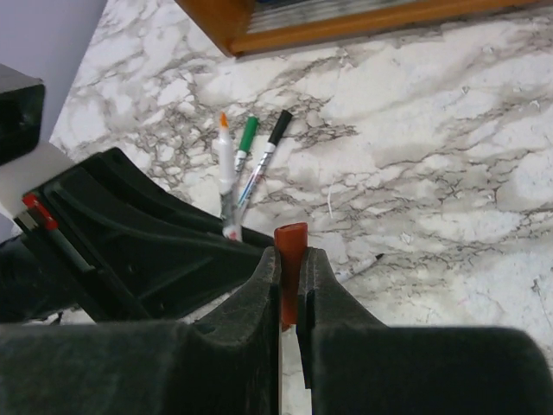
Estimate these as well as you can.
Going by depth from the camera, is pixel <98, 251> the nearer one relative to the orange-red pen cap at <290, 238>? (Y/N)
N

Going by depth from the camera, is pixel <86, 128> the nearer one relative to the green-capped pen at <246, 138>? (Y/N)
N

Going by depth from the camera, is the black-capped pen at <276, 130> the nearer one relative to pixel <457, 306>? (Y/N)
N

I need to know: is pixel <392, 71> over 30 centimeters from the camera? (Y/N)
Y

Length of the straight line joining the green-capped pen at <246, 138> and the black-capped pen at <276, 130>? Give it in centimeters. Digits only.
3.9

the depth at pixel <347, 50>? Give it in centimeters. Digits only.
40.1

